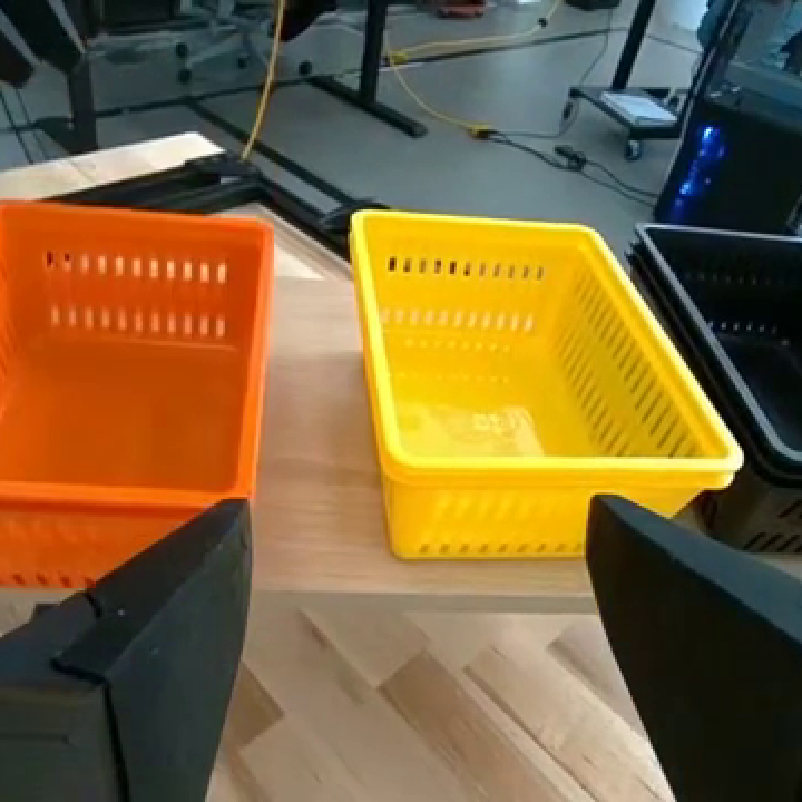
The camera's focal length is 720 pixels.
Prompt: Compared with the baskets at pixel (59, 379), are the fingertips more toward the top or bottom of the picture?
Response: bottom

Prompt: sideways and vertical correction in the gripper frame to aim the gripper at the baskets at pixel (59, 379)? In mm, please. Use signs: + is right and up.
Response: -137, -42

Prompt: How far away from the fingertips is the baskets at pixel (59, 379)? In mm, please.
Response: 235

